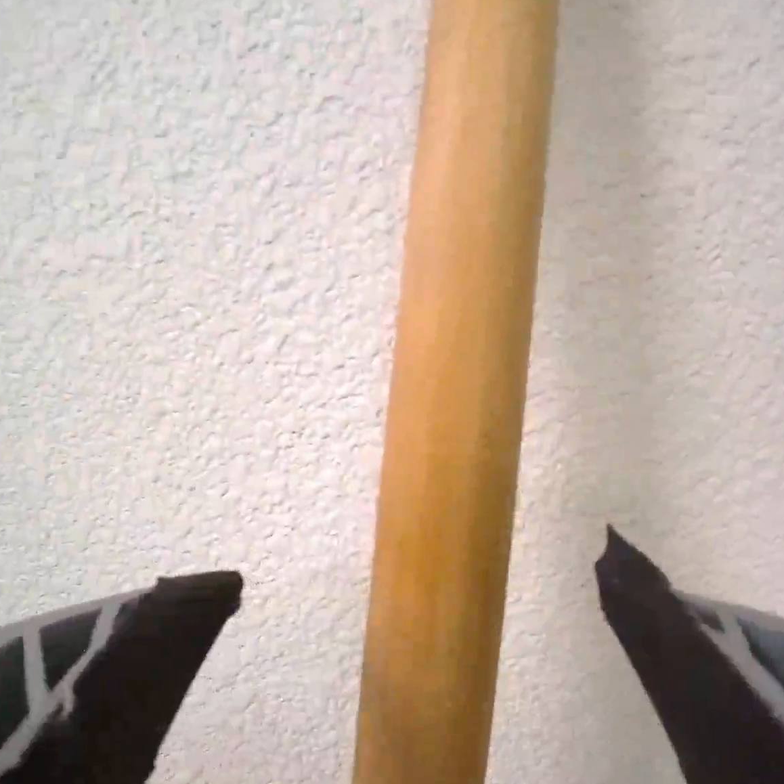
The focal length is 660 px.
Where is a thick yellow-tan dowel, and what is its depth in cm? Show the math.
Location: (487, 121)
Edges: (383, 433), (520, 446)
Size in pixels = sqrt((520 - 383)**2 + (446 - 433)**2) = 138 px
Actual size ~ 2.9 cm
Depth = focal length * actual size / size in pixels = 660 * 2.9 / 138 = 13.9 cm
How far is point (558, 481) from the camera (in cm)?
19.7
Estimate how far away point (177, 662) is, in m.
0.10
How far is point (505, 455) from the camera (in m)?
0.14
